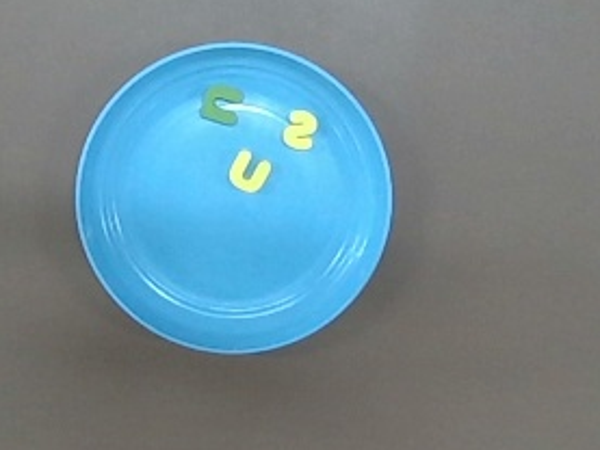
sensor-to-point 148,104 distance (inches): 20
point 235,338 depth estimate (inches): 22
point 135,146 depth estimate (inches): 21
